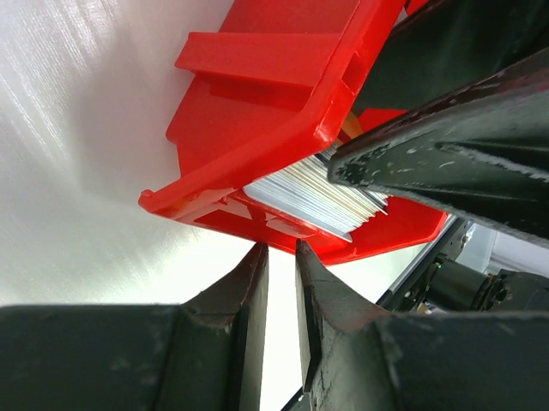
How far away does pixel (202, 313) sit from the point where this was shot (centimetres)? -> 7.2cm.
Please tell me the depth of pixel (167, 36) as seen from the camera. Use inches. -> 4.7in.
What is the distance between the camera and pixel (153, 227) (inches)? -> 5.6in.
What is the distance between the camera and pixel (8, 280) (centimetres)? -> 11.2cm.
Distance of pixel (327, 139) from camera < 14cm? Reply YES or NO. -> YES.
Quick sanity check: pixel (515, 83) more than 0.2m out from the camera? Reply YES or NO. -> NO.
